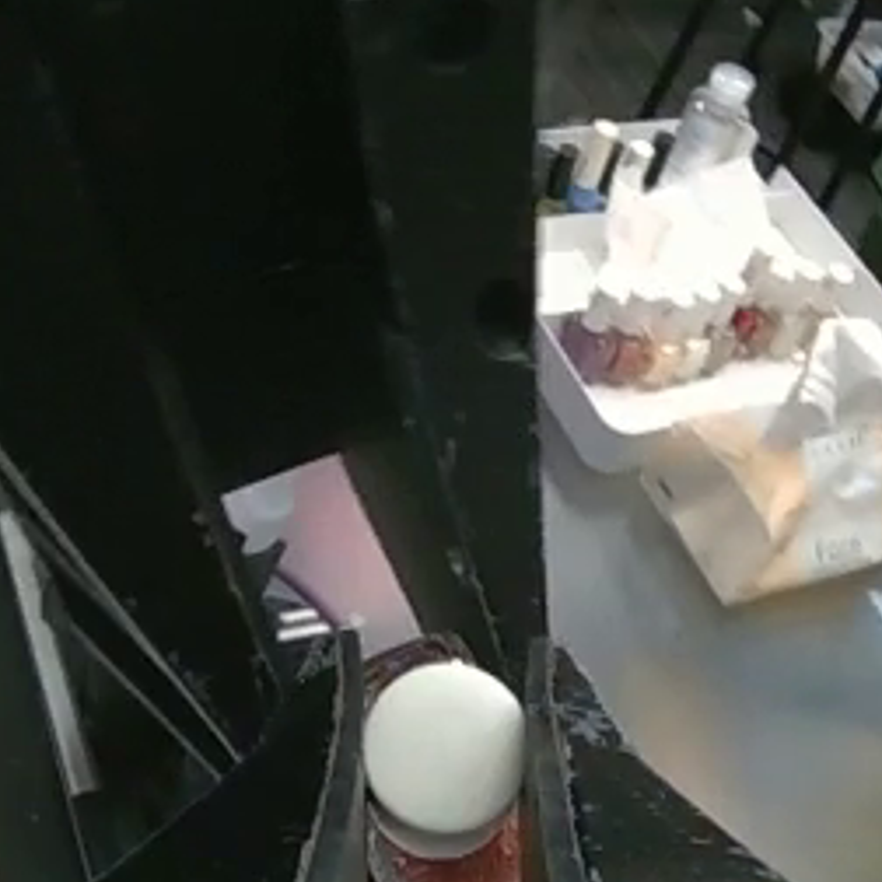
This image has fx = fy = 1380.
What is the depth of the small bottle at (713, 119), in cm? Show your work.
Physical size ≈ 7.0 cm
Edges: (698, 168), (732, 65)
Size in the image = sqrt((732 - 698)^2 + (168 - 65)^2) = 108 px
Distance from the camera = focal length * physical size / size in the image = 1380 * 7.0 / 108 = 89.4 cm
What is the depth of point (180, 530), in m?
0.154
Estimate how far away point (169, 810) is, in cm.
58.9
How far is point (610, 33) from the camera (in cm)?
267.4
